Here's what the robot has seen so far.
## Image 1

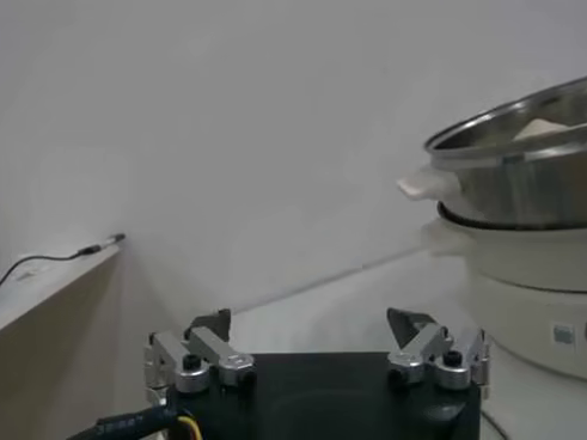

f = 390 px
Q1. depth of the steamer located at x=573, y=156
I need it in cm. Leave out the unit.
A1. 26.2

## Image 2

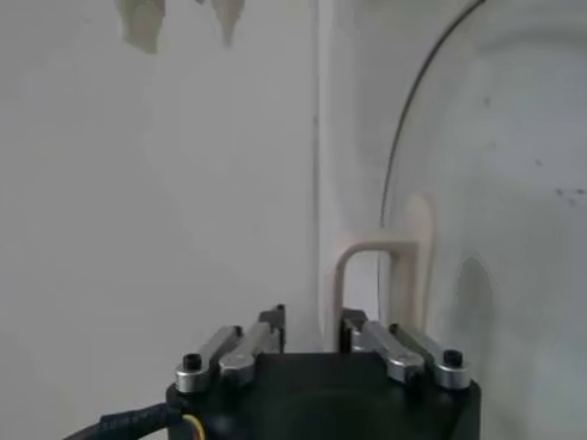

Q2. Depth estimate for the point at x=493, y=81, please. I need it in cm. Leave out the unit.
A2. 19.6

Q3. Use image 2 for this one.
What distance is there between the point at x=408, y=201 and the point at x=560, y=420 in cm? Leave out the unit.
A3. 16.8

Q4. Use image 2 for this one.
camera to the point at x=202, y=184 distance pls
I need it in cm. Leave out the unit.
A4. 59.0

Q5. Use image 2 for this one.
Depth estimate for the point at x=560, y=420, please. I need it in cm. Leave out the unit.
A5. 16.3

